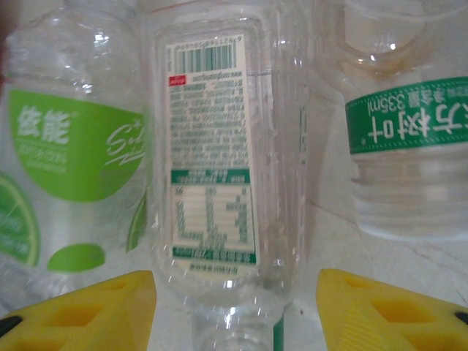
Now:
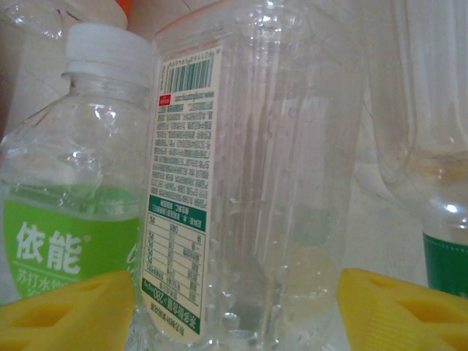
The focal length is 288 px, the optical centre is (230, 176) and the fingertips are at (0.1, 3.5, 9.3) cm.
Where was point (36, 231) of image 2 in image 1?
[34, 111]
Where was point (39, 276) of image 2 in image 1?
[36, 148]
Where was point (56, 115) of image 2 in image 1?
[53, 22]
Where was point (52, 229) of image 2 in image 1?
[46, 108]
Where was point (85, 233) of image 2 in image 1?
[74, 110]
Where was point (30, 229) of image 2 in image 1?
[29, 110]
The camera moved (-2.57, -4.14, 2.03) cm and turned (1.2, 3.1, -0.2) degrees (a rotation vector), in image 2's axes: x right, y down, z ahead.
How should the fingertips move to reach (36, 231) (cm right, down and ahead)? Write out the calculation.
Match in image 1: (34, 111)
Lens distortion: small
With the camera's turn undone = (34, 111) rotated by (-1.2, -3.1, 0.2) degrees = (12, 114)
Shift in y = 114 − 231 = -117 px
Pixels from centre = 114 − 176 = -62 px
Depth = (focal length × move down − pixels from centre × move ahead) / shift = (288 × (-4.14) − (-62) × 2.03) / (-117) = (-1192.32 − (-125.86)) / (-117) = -1066.46 / (-117) = 9.1 cm
Right of the camera = (x − centre x) × depth / focal length = (36 − 230) × 9.1 / 288 = -6.1 cm
Down from the camera = (y − centre y) × depth / focal length = (231 − 176) × 9.1 / 288 = 1.7 cm
Offset = (right, down, depth) − fingertips = (-6.1, 1.7, 9.1) − (0.1, 3.5, 9.3) = (-6.2, -1.8, -0.2) cm
Between the fingers? no
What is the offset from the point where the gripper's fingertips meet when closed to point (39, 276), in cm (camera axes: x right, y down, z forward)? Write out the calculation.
Match in image 1: (36, 148)
Lens distortion: small
With the camera's turn undone = (36, 148) rotated by (-1.2, -3.1, 0.2) degrees = (13, 152)
Shift in y = 152 − 276 = -124 px
Pixels from centre = 152 − 176 = -24 px
Depth = (focal length × move down − pixels from centre × move ahead) / shift = (288 × (-4.14) − (-24) × 2.03) / (-124) = (-1192.32 − (-48.72)) / (-124) = -1143.6 / (-124) = 9.2 cm
Right of the camera = (x − centre x) × depth / focal length = (39 − 230) × 9.2 / 288 = -6.1 cm
Down from the camera = (y − centre y) × depth / focal length = (276 − 176) × 9.2 / 288 = 3.2 cm
Offset = (right, down, depth) − fingertips = (-6.1, 3.2, 9.2) − (0.1, 3.5, 9.3) = (-6.2, -0.3, -0.1) cm
Between the fingers? no
